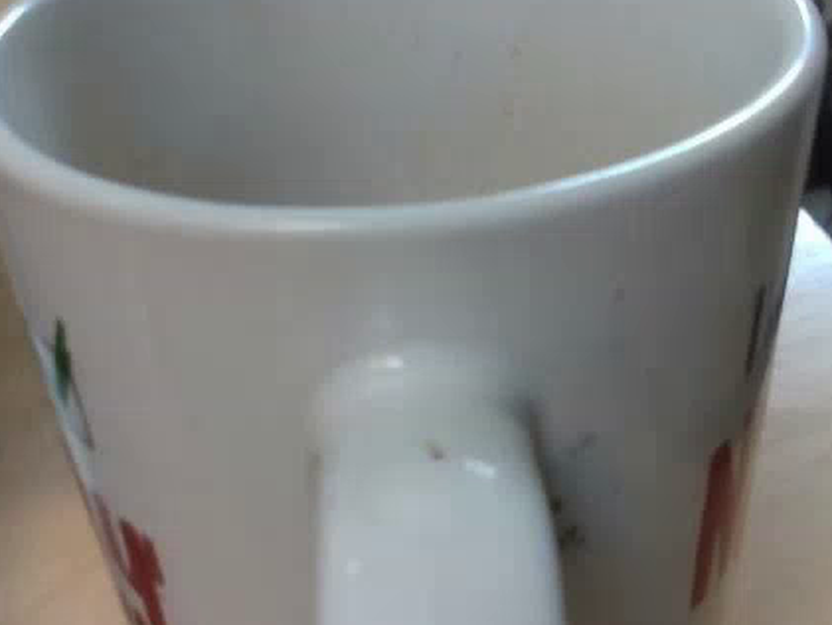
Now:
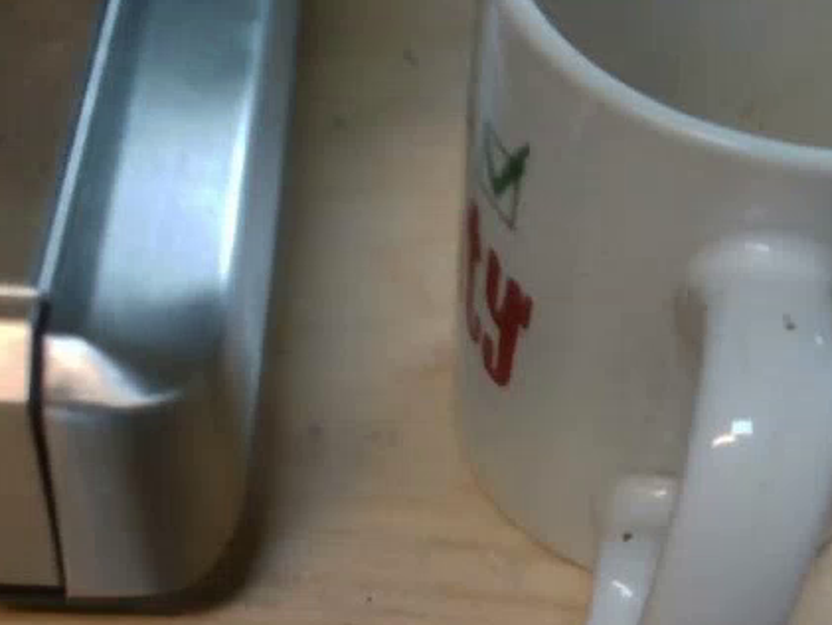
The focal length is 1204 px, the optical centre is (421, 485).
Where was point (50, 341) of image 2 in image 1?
out of view
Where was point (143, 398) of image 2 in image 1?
out of view
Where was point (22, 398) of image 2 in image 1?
out of view
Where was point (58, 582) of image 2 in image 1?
out of view
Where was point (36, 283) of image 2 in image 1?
out of view
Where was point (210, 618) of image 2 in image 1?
out of view
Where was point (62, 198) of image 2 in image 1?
out of view
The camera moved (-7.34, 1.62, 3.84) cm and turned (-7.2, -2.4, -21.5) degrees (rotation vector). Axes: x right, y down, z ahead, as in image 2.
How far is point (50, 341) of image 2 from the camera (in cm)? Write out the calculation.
In image 1: out of view, so can't triangulate
Estimated depth ≈ 16.5 cm
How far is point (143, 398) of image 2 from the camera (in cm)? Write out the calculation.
In image 1: out of view, so can't triangulate
Estimated depth ≈ 16.8 cm
